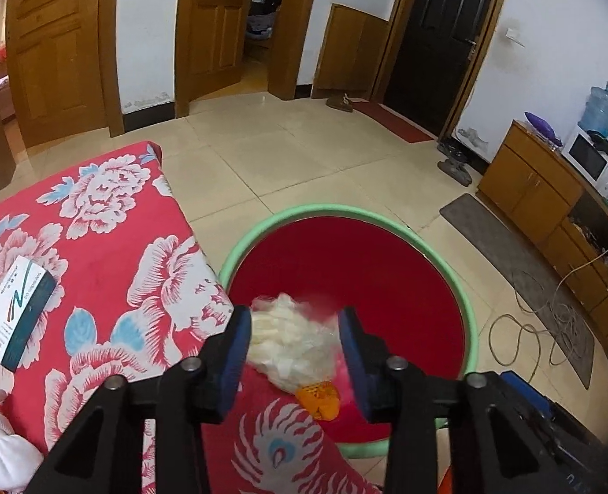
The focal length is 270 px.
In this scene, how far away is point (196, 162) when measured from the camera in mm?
1200

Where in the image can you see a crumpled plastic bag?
(298, 339)

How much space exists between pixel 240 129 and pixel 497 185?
1.625m

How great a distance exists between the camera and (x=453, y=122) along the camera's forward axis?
6.074 ft

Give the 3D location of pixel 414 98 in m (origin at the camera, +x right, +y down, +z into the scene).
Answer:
(1.064, -1.407, 2.145)

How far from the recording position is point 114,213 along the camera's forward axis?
21.0cm

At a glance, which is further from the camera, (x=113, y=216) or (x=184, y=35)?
(x=184, y=35)

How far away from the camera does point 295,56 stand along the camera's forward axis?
169.6cm

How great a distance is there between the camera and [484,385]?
0.196ft

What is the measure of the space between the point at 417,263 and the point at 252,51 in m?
3.592

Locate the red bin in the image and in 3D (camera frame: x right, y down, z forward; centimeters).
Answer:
(346, 212), at (4.6, -3.7, 28.8)

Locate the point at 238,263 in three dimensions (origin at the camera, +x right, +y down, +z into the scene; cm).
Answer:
(-5.9, 1.5, 23.6)

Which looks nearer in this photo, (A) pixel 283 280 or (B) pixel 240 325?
(B) pixel 240 325

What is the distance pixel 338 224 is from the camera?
0.296 meters

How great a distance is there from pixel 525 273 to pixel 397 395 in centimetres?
159.0

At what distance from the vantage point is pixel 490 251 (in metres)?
1.168

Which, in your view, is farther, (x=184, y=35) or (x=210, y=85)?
(x=210, y=85)

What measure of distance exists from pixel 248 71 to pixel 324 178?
6.764ft

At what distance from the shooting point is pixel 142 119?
133.2cm
